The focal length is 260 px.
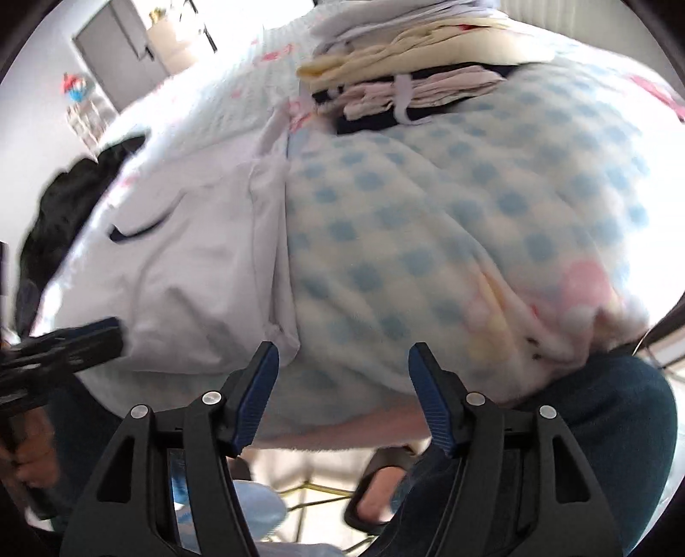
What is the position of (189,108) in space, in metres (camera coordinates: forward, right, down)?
(0.505, -0.411, -0.464)

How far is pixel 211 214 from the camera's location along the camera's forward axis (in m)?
0.180

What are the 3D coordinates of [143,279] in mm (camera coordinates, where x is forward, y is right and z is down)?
(172, -164, -1)

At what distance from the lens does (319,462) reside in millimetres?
510

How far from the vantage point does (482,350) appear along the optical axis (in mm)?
115

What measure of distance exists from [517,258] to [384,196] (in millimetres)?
83

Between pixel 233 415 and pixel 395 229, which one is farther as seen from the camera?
pixel 395 229

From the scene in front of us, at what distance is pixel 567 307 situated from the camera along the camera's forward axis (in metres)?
0.097

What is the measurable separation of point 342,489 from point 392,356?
1.824 feet

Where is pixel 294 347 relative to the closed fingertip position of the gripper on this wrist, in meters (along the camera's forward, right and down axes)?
(0.003, -0.026, -0.002)

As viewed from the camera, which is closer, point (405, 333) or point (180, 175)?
point (405, 333)

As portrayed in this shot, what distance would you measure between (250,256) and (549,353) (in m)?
0.179

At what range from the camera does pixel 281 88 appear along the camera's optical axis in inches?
13.90

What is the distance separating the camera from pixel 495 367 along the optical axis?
11.4cm

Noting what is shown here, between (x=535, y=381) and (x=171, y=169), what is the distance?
463mm

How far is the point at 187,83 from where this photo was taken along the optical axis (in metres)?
0.678

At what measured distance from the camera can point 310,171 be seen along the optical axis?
0.178m

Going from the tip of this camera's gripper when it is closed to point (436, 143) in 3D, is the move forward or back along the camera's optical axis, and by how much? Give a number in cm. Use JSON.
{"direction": "forward", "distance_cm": 3.5}

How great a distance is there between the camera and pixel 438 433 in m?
0.070

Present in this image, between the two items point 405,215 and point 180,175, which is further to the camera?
point 180,175

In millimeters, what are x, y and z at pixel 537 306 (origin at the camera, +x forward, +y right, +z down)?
(105, 98, 13)

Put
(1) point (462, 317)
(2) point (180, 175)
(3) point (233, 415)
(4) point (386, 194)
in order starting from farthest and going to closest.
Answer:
(2) point (180, 175) → (4) point (386, 194) → (1) point (462, 317) → (3) point (233, 415)

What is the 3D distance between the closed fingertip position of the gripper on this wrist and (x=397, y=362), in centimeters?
2.7

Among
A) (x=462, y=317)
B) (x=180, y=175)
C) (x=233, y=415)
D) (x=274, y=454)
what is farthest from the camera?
(x=274, y=454)

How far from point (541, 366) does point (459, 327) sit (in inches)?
2.35

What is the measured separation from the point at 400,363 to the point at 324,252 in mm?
72

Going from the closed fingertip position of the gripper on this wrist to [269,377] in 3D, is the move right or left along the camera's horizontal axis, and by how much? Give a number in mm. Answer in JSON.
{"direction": "left", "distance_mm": 30}
